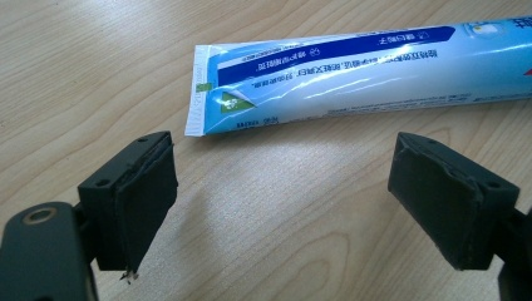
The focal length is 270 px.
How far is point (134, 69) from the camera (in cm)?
15.4
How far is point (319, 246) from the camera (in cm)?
11.1
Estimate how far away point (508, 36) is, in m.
0.115
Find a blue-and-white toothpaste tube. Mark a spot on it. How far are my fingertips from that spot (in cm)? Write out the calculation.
Where the fingertips would meet: pixel (290, 155), depth ≈ 11.2 cm
Blue-and-white toothpaste tube: pixel (285, 80), depth ≈ 12.3 cm
Forward = object depth - fingertip depth = 12.3 - 11.2 = 1.1 cm
Right of the fingertips ≈ -0.1 cm
Down from the fingertips ≈ -3.4 cm
Total distance = sqrt(forward^2 + right^2 + down^2) = sqrt(1.1^2 + (-0.1)^2 + (-3.4)^2) = 3.6 cm
